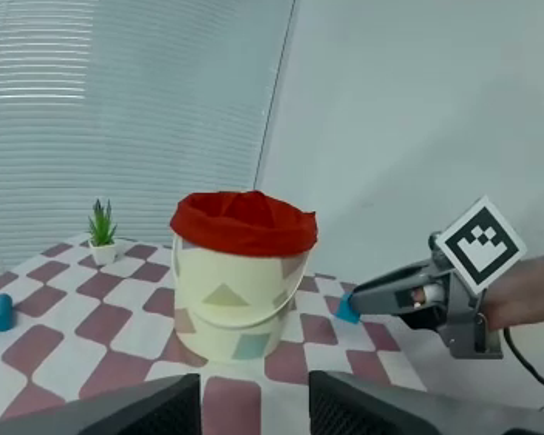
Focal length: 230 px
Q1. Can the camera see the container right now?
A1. Yes.

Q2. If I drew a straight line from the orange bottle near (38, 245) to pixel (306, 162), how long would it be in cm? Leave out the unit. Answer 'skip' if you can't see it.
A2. skip

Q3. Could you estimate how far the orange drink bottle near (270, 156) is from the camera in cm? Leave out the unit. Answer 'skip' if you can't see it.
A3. skip

